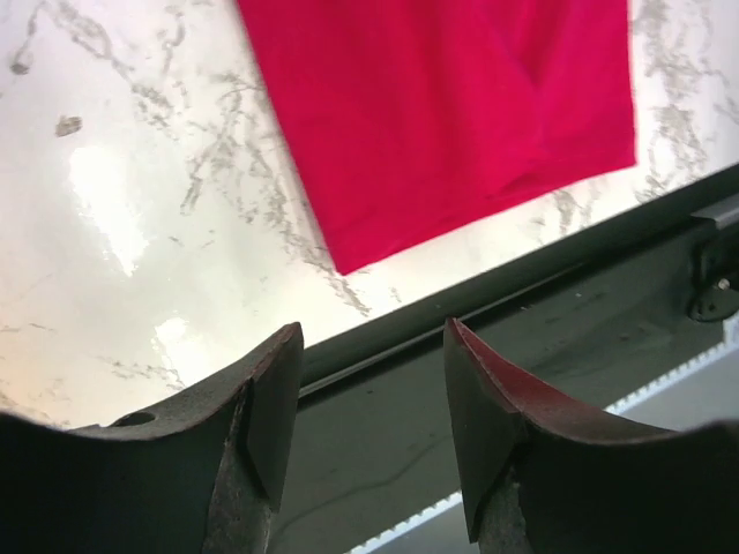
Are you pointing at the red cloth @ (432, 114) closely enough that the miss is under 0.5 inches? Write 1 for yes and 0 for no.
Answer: 0
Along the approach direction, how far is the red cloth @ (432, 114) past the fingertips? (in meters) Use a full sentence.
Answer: The forward offset of the red cloth @ (432, 114) from the gripper's fingertips along the approach axis is 0.13 meters.
